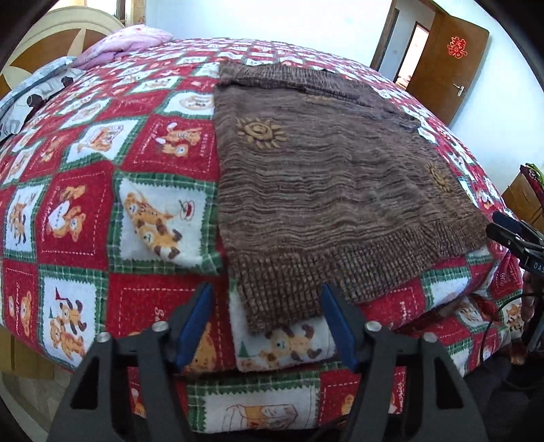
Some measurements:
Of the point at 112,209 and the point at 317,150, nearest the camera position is the point at 112,209.
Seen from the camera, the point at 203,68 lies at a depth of 322 mm.
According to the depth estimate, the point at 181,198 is 140 mm from the camera.
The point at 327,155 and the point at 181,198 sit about 138 mm from each other.
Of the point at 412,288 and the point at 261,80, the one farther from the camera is the point at 261,80.
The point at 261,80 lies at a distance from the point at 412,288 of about 336 mm.
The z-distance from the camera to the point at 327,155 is 186 mm.
